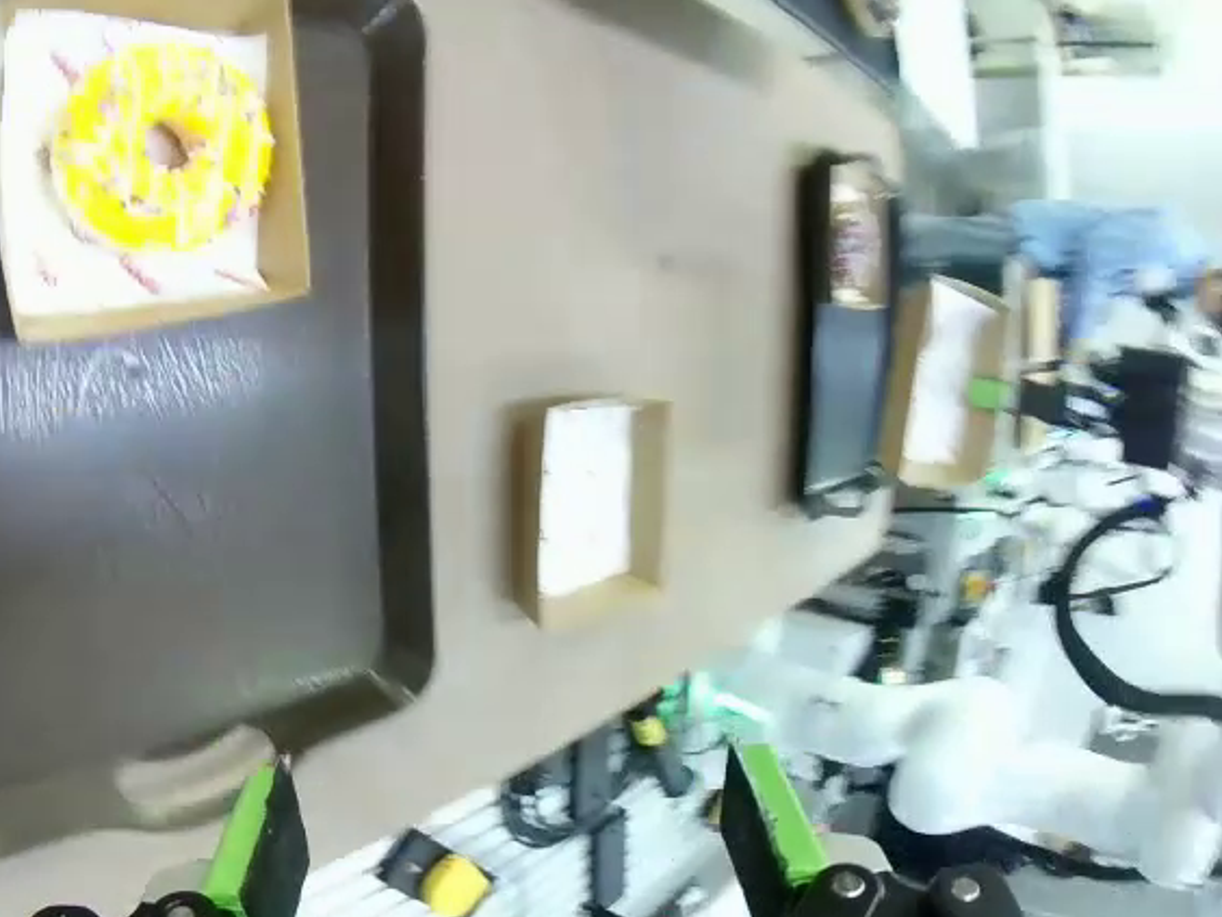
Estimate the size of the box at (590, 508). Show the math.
Physical span ~ 15.5 cm
Endpoints: (590, 397), (590, 621)
Span in the image = 621 - 397 = 224 px
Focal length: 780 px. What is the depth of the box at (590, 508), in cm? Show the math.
Depth = focal length * physical span / span in the image = 780 * 15.5 / 224 = 54.0 cm
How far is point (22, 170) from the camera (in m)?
0.23
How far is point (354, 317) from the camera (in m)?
0.38
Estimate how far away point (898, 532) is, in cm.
246.6
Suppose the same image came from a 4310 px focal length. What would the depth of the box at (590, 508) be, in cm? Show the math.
Depth = focal length * physical span / span in the image = 4310 * 15.5 / 224 = 298.2 cm
